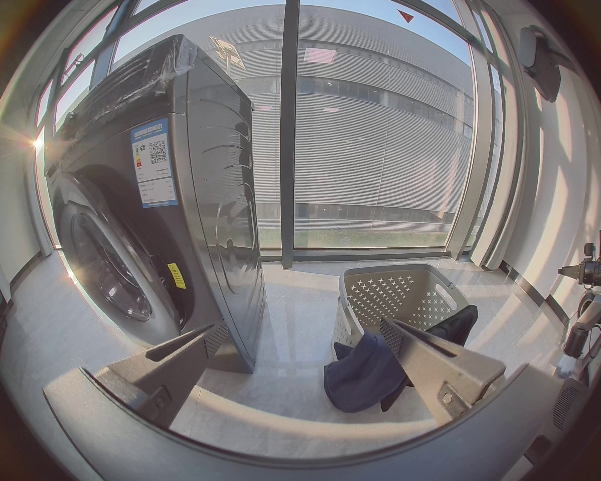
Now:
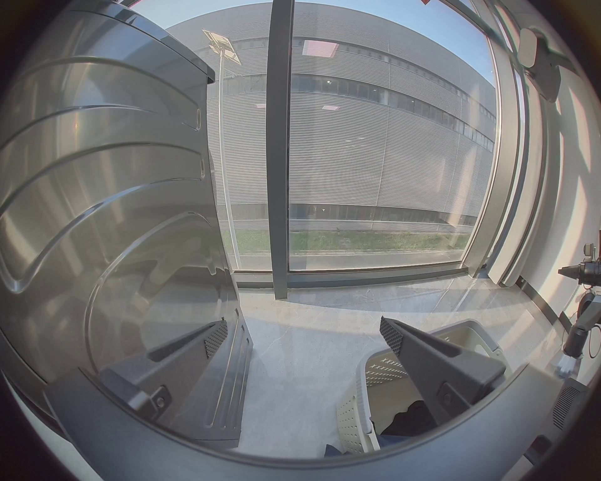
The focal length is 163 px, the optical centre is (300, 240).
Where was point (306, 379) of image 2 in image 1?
[308, 322]
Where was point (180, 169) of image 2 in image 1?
[243, 160]
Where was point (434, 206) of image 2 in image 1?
[414, 195]
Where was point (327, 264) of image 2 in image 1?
[325, 243]
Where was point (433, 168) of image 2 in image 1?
[410, 164]
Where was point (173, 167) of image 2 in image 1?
[241, 158]
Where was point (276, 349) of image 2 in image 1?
[284, 301]
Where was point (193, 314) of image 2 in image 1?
[243, 239]
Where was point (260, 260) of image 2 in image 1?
[270, 238]
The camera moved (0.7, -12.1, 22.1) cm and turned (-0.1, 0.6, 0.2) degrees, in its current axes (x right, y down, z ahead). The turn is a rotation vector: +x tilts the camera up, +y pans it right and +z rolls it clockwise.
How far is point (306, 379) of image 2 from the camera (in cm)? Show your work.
In image 1: (308, 322)
Lens distortion: too large to triangulate
Depth by eye: about 46.3 cm
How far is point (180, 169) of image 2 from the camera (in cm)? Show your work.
In image 1: (243, 160)
Lens distortion: too large to triangulate
Depth by eye: about 18.4 cm
